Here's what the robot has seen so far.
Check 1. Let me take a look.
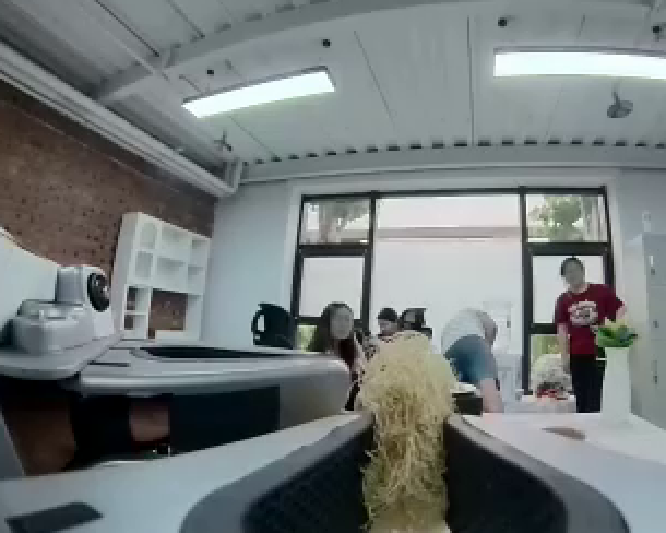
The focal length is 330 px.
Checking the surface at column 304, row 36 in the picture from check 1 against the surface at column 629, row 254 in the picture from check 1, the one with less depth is the surface at column 304, row 36 in the picture from check 1.
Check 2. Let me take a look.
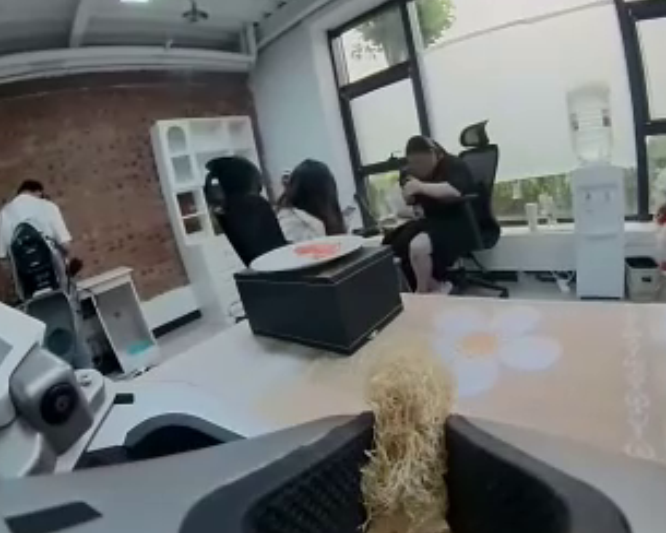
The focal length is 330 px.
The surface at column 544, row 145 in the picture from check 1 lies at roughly 8.9 ft from the camera.
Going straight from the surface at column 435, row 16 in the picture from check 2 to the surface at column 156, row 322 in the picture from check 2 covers 12.1 ft.
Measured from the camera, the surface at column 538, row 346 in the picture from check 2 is 0.9 ft away.
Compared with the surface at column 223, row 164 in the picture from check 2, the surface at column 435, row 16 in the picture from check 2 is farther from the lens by 3.5 ft.
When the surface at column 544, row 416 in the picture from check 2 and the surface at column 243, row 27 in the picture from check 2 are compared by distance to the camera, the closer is the surface at column 544, row 416 in the picture from check 2.
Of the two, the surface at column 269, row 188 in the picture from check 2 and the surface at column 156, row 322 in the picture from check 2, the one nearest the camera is the surface at column 156, row 322 in the picture from check 2.
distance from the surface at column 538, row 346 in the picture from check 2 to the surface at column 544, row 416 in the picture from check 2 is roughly 0.3 ft
